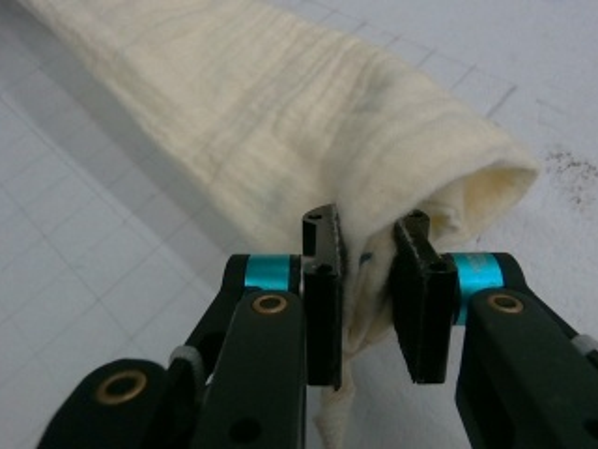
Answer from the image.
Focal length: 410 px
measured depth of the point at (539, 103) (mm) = 154
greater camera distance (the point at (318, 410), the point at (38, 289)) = point at (38, 289)
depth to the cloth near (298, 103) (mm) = 123
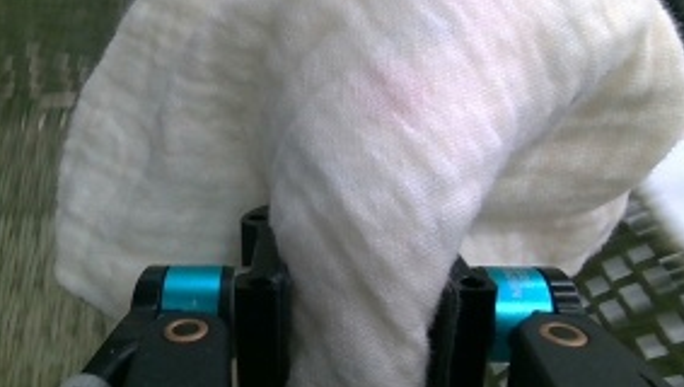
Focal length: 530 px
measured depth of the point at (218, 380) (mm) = 60
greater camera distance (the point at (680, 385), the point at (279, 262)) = point at (680, 385)
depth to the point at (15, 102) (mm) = 281
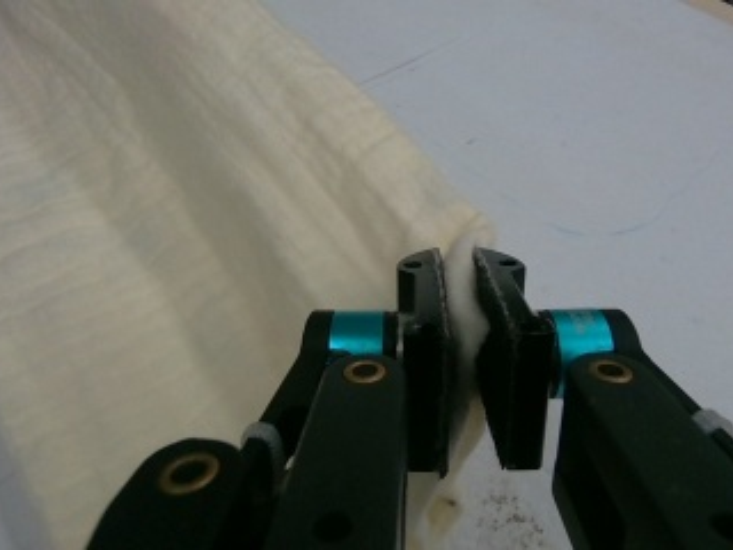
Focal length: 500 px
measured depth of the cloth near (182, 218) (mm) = 174
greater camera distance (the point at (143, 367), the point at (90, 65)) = point at (90, 65)
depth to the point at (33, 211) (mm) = 185
